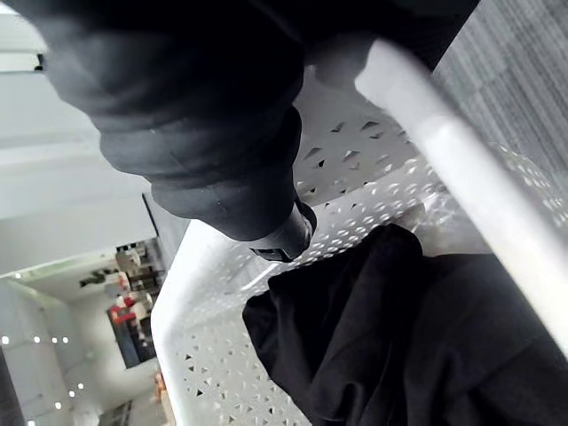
The spot at (326, 104) is at a depth of 82 millimeters.
Of the spot at (556, 76) and the spot at (304, 233), the more distant from the viewpoint is the spot at (556, 76).
The z-distance from the camera to the spot at (304, 100) is 78 millimeters.
How much farther the spot at (508, 57) is than the spot at (459, 175) from the camera: 466 millimeters.
